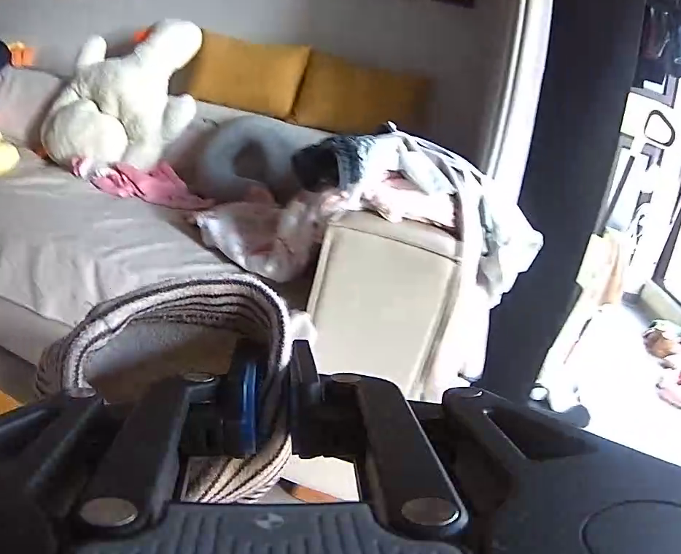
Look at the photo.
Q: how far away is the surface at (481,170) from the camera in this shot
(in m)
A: The camera is 1.24 meters from the surface at (481,170).
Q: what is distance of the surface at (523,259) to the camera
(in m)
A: Maybe 1.19 meters.
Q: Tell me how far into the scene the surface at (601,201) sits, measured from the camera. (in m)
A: Roughly 1.31 meters.
